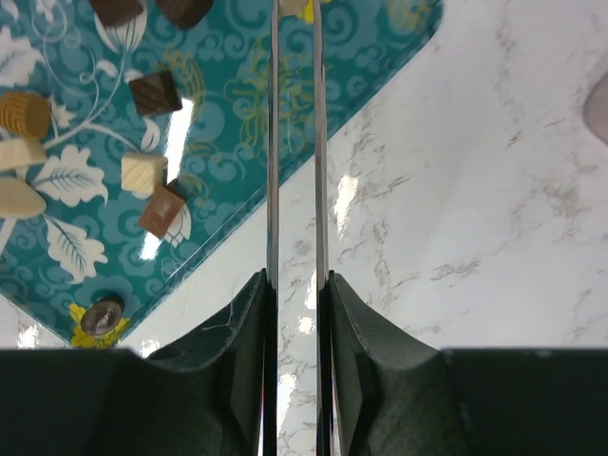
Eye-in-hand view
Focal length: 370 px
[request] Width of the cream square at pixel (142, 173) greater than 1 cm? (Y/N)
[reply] Y
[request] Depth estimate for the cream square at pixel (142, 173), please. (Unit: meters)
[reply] 0.256 m, roughly.
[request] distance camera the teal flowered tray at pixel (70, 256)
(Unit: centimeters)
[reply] I'd estimate 29.3 cm.
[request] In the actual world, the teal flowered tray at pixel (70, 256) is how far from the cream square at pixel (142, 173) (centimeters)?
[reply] I get 10.2 cm.
